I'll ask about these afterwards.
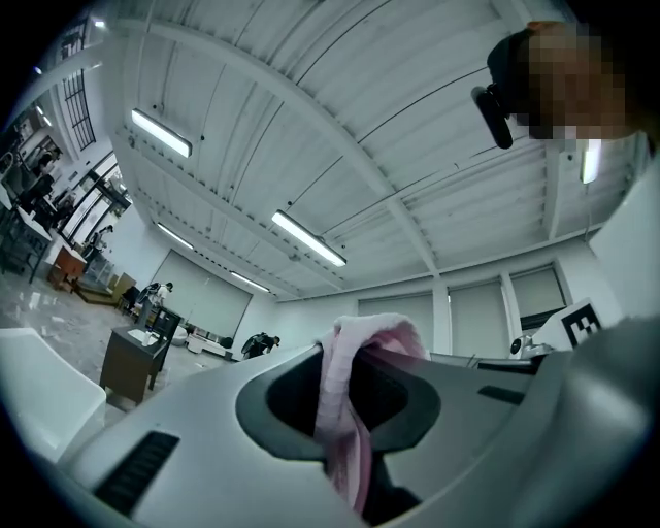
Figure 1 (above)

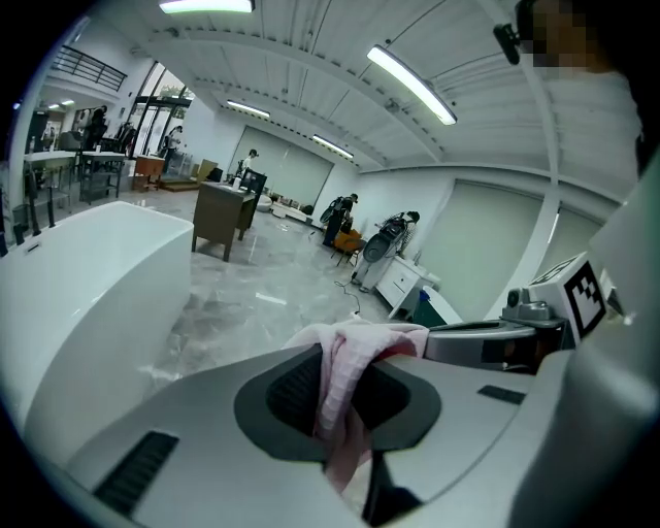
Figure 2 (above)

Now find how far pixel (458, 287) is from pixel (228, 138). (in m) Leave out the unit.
6.93
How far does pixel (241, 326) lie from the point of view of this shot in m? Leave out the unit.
0.99
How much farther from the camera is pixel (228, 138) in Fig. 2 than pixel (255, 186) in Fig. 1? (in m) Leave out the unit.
1.73
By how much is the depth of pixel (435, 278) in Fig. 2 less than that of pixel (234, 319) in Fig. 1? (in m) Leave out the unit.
2.44
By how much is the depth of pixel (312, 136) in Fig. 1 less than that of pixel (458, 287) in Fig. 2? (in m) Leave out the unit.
0.73
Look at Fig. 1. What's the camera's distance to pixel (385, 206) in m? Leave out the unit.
1.69
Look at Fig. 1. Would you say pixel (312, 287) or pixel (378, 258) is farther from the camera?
pixel (312, 287)
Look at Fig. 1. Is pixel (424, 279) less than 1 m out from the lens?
No
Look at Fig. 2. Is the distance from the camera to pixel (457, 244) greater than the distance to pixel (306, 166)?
No
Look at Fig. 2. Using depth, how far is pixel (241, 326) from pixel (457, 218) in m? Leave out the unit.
3.23
